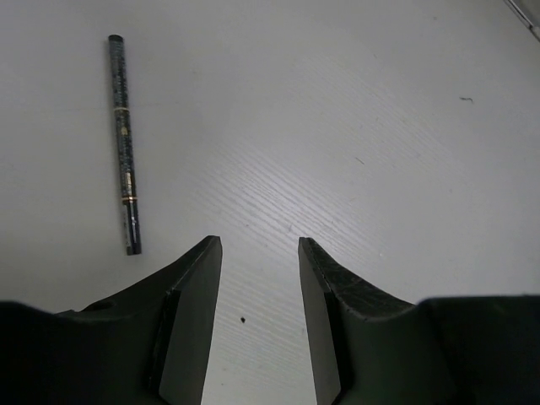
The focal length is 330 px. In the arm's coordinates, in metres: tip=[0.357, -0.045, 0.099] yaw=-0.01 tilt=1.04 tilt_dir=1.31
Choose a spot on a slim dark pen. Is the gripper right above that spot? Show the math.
Slim dark pen: pixel (123, 143)
Going straight down, the gripper lands at: (215, 243)
Gap right in the picture ≈ -0.062 m
Gap up in the picture ≈ 0.063 m
Picture right, in the arm's axes = (cos(yaw), sin(yaw)) = (cos(-0.01), sin(-0.01)) = (1.000, -0.010)
Picture up, in the arm's axes = (-sin(yaw), cos(yaw)) = (0.010, 1.000)
Move = gap right × picture right + gap up × picture up = -0.062 × (1.000, -0.010) + 0.063 × (0.010, 1.000) = (-0.061, 0.064) m
Target = tip + move = (0.357, -0.045) + (-0.061, 0.064) = (0.296, 0.019) m
Length of the move = √((-0.061)² + 0.064²) = 0.088 m
Lined up (within 0.02 m)? 0.088 ≥ 0.02, so no
